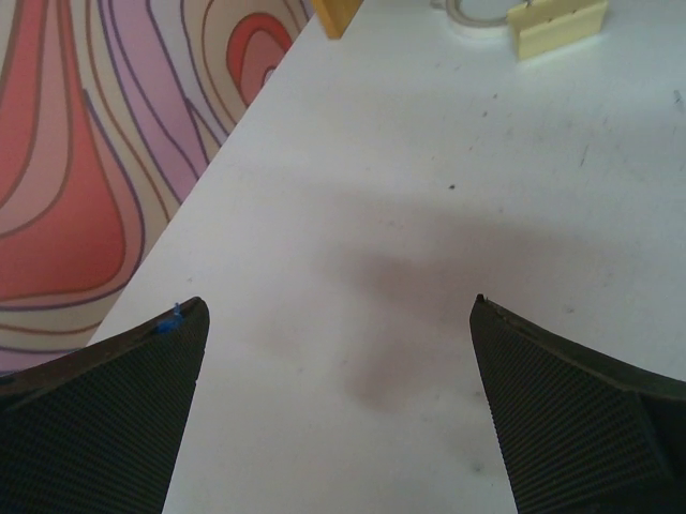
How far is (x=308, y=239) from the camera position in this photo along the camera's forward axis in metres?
0.277

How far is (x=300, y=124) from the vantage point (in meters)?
0.337

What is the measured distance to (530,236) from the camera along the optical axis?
222mm

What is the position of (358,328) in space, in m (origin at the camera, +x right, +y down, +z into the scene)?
(0.008, 0.040, 0.233)

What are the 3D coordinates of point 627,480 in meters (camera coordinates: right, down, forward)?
(0.047, 0.037, 0.069)

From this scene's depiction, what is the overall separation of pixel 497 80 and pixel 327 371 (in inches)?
8.65

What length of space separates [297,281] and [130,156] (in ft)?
0.694

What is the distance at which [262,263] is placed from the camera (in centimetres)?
28.2

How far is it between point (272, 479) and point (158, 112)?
12.55 inches

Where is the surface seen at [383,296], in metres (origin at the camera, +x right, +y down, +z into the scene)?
(0.022, 0.022, 0.237)

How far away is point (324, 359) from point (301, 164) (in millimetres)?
151

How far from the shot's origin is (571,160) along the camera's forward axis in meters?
0.233

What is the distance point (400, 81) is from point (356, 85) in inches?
1.49

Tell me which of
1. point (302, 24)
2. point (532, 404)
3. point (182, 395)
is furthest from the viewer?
point (302, 24)

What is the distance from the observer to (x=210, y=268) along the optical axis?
0.298 m

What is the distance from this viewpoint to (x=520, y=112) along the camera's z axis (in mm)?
262

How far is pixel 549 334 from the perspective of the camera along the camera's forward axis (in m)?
0.106

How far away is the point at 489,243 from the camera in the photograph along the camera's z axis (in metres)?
0.228

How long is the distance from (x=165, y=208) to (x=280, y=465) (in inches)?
11.03

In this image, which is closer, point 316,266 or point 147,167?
point 316,266

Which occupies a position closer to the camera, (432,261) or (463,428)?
(463,428)

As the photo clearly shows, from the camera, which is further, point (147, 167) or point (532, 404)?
point (147, 167)

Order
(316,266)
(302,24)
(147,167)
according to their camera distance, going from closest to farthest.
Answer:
(316,266)
(147,167)
(302,24)
